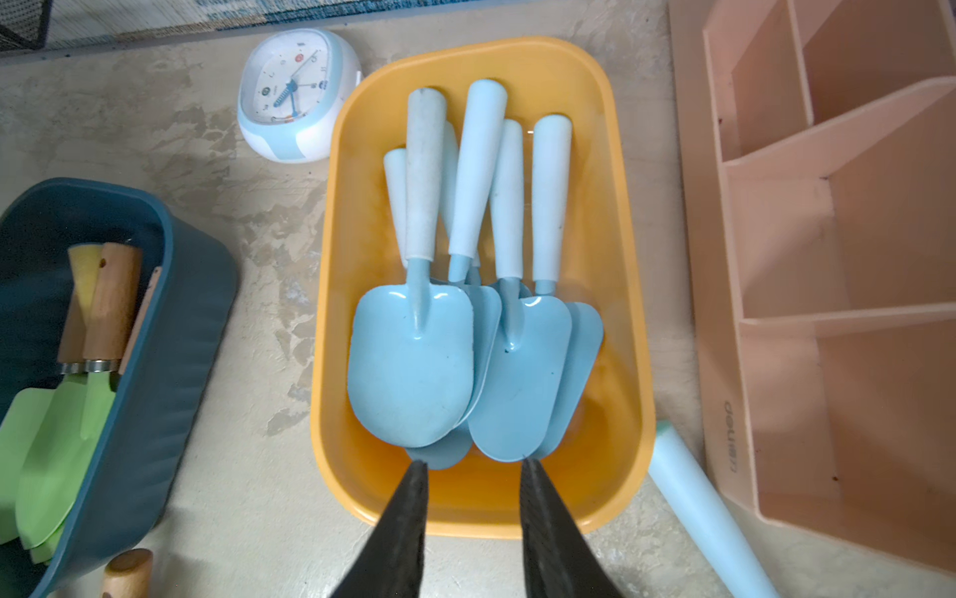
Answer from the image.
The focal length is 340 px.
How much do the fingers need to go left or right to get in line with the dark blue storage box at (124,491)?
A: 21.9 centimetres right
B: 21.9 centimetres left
B
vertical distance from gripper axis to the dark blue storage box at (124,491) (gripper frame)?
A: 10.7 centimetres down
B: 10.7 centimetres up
A
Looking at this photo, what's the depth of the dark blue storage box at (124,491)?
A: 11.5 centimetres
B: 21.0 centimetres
B
